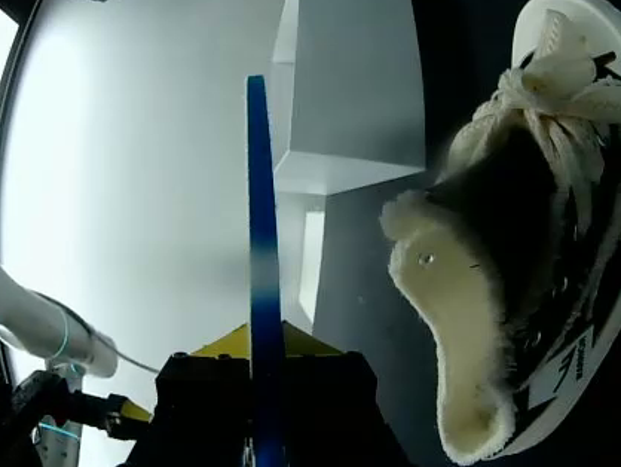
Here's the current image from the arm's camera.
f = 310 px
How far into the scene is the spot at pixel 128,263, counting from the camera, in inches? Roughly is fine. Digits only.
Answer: 57
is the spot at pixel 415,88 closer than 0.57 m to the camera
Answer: Yes
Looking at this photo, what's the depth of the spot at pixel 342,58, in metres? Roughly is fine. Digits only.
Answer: 0.27
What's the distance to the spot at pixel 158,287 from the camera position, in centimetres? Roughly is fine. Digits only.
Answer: 149
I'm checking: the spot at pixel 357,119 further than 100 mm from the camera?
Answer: Yes
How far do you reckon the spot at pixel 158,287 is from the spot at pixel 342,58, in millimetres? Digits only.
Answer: 1539
